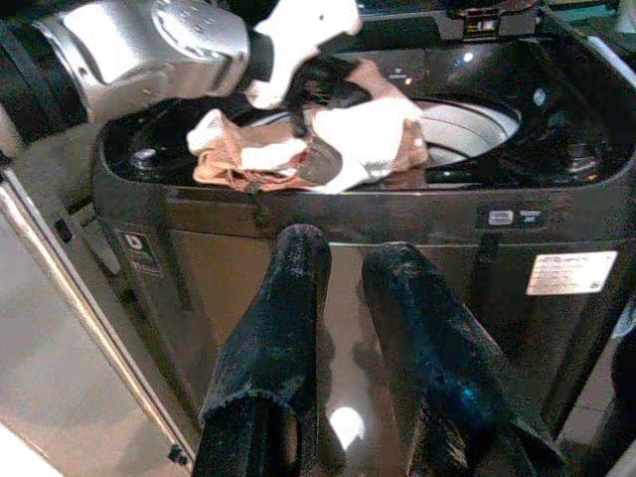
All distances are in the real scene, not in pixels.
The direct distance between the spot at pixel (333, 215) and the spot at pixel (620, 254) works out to 9.3 inches.
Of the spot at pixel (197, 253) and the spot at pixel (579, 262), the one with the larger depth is the spot at pixel (197, 253).
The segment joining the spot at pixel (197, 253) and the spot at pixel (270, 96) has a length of 7.9 inches.
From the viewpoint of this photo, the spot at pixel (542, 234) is 12.8 inches away.
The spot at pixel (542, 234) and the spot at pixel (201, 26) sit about 11.7 inches from each other.
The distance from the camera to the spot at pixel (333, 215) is 13.7 inches.
